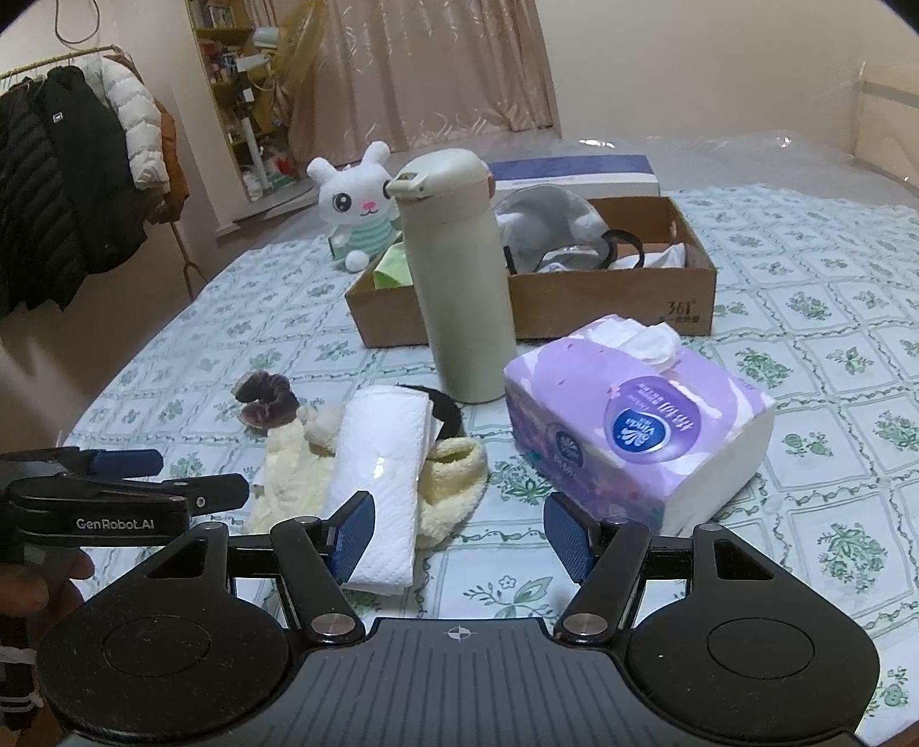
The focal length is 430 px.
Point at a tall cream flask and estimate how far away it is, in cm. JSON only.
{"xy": [451, 237], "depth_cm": 25.4}
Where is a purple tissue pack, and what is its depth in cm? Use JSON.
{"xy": [639, 442], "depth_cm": 17.7}
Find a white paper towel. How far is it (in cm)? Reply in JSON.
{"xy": [387, 434], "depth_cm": 23.8}
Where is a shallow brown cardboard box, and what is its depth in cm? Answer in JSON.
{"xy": [553, 304], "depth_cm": 34.8}
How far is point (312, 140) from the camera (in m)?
1.941
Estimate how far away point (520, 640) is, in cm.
5.8
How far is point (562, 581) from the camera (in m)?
0.205
